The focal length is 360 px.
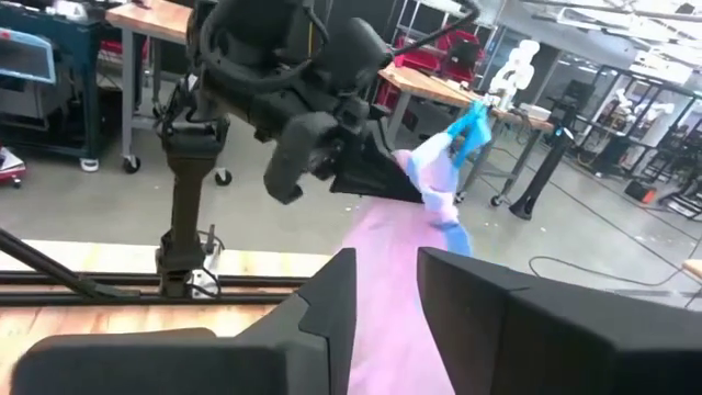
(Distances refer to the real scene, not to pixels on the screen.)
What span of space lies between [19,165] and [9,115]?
528mm

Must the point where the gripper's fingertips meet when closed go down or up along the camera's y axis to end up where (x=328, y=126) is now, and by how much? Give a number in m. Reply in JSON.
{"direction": "up", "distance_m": 0.065}

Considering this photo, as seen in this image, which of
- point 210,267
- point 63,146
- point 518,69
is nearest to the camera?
point 210,267

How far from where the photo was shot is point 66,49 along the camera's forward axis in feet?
6.442

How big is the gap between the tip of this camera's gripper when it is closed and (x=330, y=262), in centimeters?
2.3

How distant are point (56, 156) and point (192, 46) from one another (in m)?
2.685

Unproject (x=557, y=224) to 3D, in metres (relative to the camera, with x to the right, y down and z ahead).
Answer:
(2.289, 0.274, 3.949)

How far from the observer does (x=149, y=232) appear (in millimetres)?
1973

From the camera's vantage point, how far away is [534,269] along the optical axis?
9.656ft

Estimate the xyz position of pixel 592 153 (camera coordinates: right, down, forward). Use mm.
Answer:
(4232, -826, 6217)

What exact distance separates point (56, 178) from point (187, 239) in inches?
82.63

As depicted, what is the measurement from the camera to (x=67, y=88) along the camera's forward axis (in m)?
2.296

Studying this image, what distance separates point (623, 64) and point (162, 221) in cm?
648.5

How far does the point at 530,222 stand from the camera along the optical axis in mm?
3793

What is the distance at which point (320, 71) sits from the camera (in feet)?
0.878

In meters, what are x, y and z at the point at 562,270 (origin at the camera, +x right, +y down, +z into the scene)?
(1.808, 0.610, 3.050)

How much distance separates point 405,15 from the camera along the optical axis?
4.710 metres

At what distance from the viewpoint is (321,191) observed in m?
3.055

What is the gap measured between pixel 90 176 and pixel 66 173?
0.409 ft

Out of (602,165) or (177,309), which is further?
(602,165)

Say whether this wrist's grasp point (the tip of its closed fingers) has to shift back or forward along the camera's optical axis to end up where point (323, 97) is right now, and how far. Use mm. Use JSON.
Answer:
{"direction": "forward", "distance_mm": 163}

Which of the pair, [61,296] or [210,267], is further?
[210,267]

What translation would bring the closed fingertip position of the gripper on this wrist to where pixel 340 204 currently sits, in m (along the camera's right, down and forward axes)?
(-0.113, 0.021, 2.852)

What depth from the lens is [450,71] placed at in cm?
454.6

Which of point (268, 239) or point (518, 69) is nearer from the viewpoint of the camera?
point (268, 239)

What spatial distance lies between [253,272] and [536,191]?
11.926 feet

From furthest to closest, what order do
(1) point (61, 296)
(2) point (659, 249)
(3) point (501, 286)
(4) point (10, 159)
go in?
1. (2) point (659, 249)
2. (4) point (10, 159)
3. (1) point (61, 296)
4. (3) point (501, 286)
